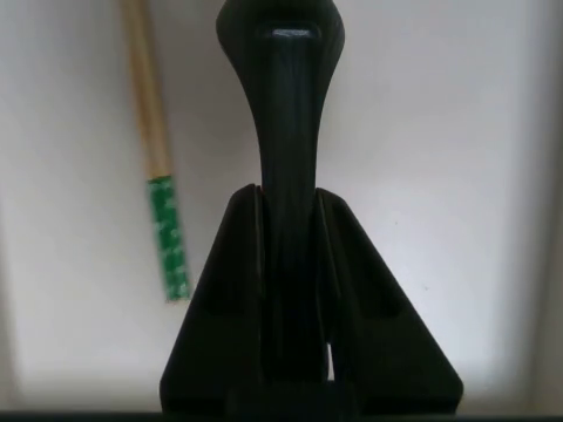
How far into the scene is the chopsticks seen at (154, 140), counting from the camera?
Answer:
222 millimeters
What depth does the camera see point (470, 237) at?
Answer:
246 millimeters
how far away is point (522, 176) from the camera in this shot
Answer:
236 millimeters
How much is the distance from the chopsticks seen at (154, 140) to point (479, 226)?
Answer:
206 millimeters
What distance separates point (195, 161) from the camera?
Answer:
232 millimeters
How far is point (469, 298) from where the picture was taken?
Answer:
249 millimeters
Estimate depth: point (524, 69).
Answer:
224 millimeters
